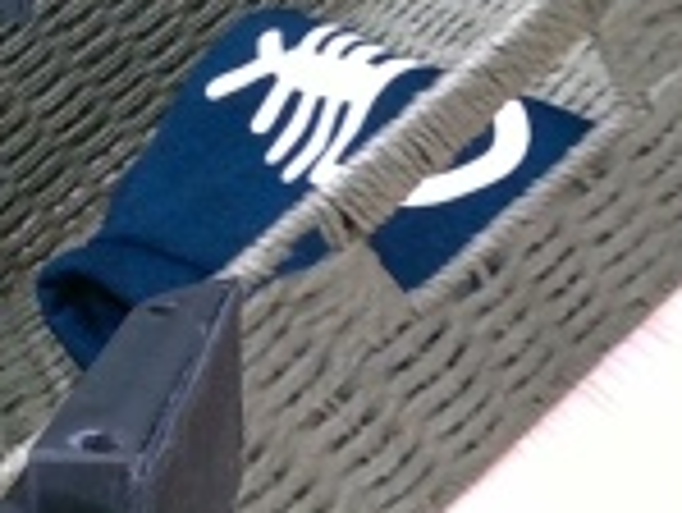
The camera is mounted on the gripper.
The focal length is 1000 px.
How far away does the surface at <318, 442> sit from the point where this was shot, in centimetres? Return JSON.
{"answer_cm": 26.6}
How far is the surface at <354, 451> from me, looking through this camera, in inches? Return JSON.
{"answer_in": 10.7}
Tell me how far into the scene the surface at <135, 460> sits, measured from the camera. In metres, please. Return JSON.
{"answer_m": 0.068}
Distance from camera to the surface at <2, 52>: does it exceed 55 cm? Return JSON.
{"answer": false}
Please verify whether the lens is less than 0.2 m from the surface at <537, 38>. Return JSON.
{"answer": false}
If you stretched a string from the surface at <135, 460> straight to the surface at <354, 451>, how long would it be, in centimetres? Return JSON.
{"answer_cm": 21.0}
